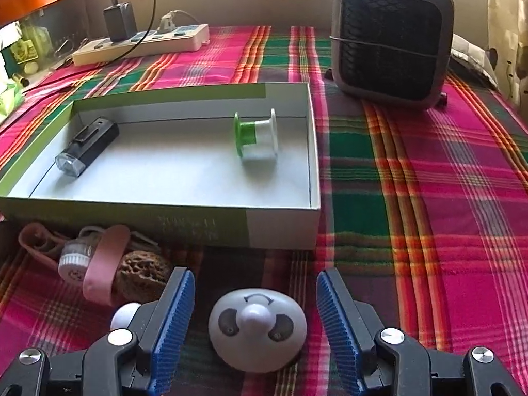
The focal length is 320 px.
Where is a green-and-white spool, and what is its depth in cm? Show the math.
Location: (255, 136)
Edges: (234, 135), (276, 132)
Size in pixels = sqrt((276 - 234)^2 + (135 - 132)^2) = 42 px
Real size: about 3.1 cm
Distance = focal length * real size / size in pixels = 320 * 3.1 / 42 = 23.6 cm
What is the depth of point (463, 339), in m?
0.13
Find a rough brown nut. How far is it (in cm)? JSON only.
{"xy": [141, 268], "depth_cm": 14.9}
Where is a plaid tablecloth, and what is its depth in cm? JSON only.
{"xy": [462, 221], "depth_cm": 18.3}
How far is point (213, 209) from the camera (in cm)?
16.1
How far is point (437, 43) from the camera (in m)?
0.22
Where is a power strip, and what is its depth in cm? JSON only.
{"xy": [141, 42], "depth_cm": 44.6}
